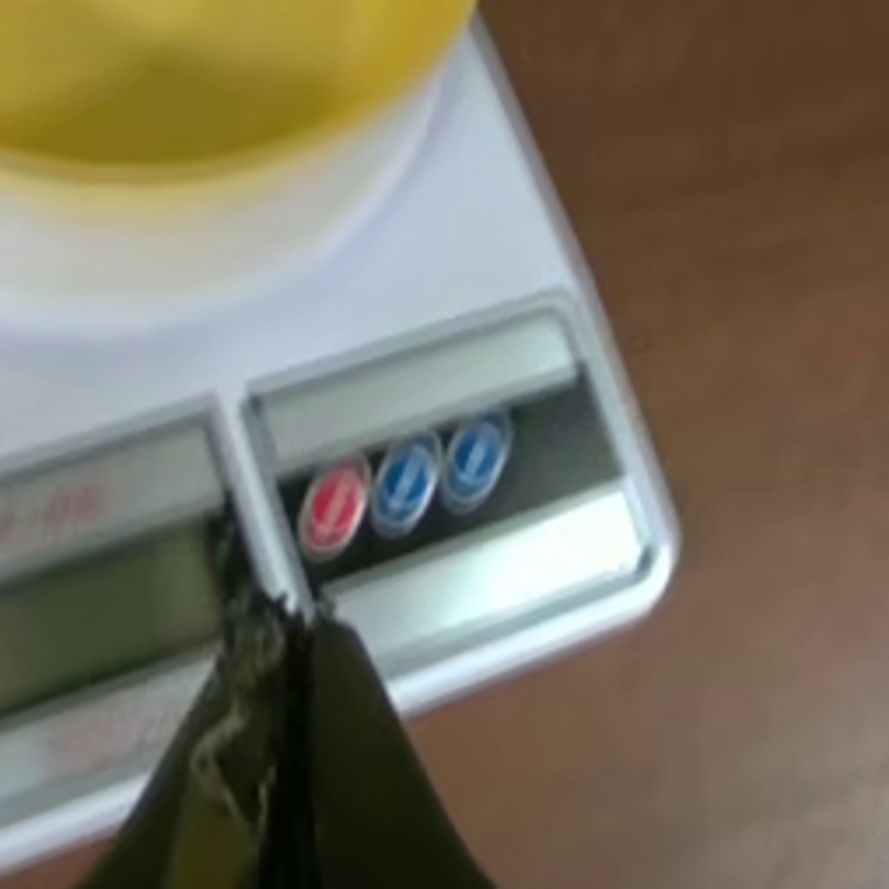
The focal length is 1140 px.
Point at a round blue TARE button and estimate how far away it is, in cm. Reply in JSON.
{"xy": [404, 488], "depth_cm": 21.3}
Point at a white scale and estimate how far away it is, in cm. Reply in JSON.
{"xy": [281, 386], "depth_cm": 21.3}
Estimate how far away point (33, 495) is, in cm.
20.1
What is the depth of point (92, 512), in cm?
20.2
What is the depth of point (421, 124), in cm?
22.3
